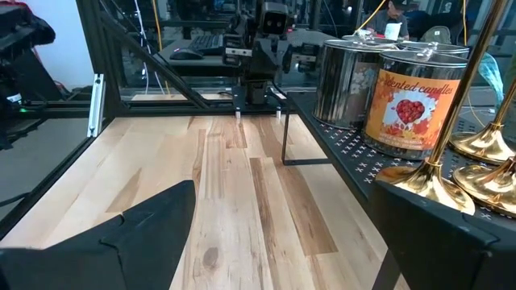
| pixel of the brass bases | (476, 153) |
